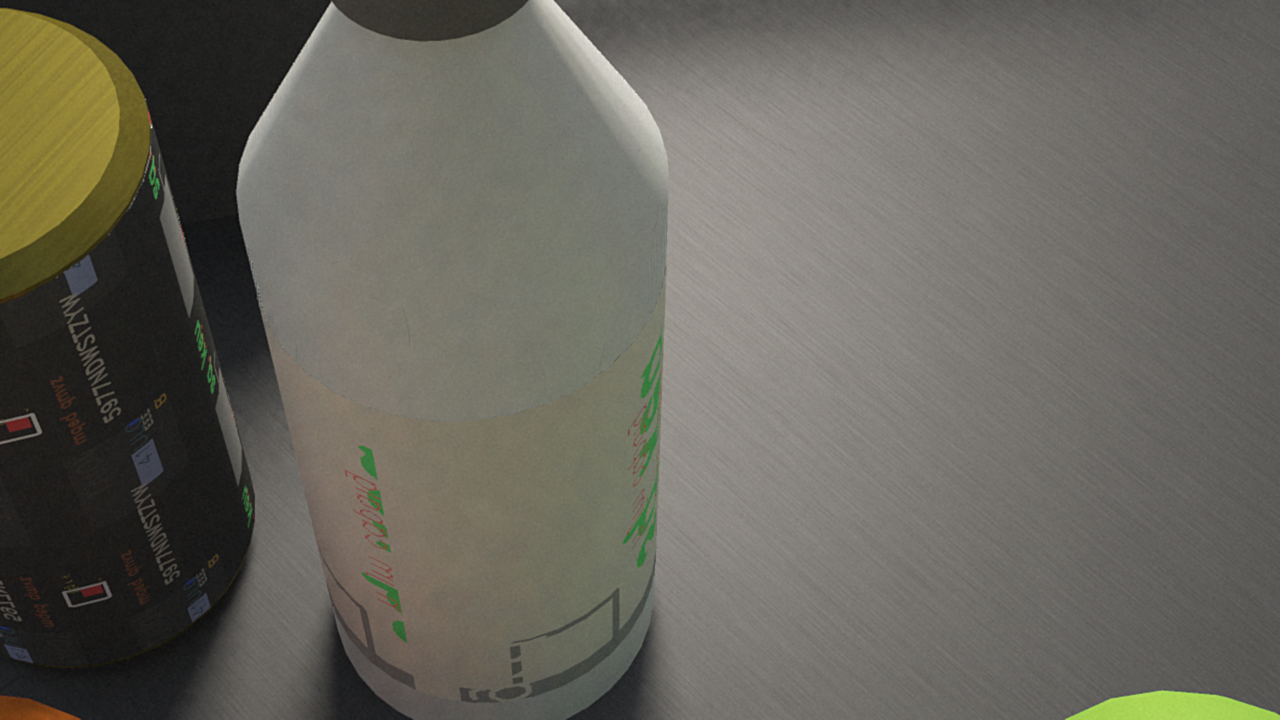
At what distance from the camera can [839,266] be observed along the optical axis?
1.473 feet

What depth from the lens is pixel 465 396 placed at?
28.5 cm

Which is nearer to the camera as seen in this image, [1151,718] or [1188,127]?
[1151,718]

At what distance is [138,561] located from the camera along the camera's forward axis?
361mm

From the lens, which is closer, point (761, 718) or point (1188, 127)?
point (761, 718)

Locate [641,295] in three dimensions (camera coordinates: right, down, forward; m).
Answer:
(0.000, -0.010, 0.293)

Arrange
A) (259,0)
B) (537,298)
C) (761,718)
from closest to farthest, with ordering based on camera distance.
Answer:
(537,298), (761,718), (259,0)

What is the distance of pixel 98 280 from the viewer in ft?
1.00

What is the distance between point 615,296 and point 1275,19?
0.926 feet

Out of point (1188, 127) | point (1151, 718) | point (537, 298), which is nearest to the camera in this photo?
point (537, 298)

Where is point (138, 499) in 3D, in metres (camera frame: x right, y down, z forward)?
(-0.090, 0.025, 0.348)

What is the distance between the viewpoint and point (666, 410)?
16.73 inches

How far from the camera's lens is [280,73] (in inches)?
16.79

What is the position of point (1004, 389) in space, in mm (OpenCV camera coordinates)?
(80, 7, 429)

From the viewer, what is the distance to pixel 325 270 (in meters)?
0.28

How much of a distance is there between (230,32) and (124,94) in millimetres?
101

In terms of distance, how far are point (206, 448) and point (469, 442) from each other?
3.38 inches

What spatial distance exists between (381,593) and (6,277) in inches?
3.48

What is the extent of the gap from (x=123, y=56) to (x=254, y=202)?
0.14 meters

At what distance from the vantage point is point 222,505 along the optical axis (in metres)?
0.38

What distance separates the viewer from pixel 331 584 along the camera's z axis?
14.33 inches

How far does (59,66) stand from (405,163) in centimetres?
8.4
